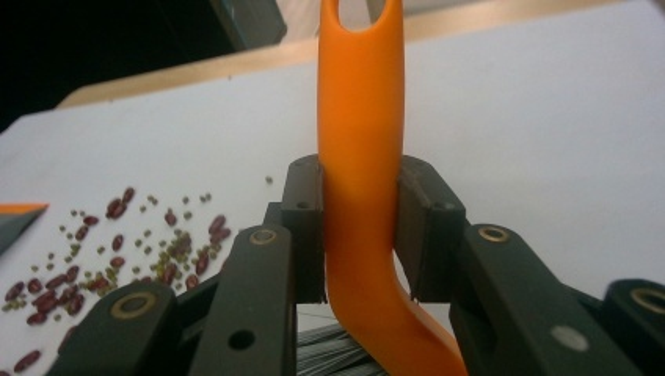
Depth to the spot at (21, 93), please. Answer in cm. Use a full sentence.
Seen from the camera, the spot at (21, 93) lies at a depth of 112cm.

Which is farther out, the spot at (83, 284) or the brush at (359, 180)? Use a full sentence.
Between the spot at (83, 284) and the brush at (359, 180), the greater distance from the camera belongs to the spot at (83, 284).

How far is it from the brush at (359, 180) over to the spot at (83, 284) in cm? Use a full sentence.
In the real scene, the brush at (359, 180) and the spot at (83, 284) are separated by 26cm, point to point.

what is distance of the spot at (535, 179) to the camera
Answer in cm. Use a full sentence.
The spot at (535, 179) sits 20cm from the camera.

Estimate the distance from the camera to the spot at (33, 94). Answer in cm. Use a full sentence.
In camera coordinates, the spot at (33, 94) has a depth of 115cm.

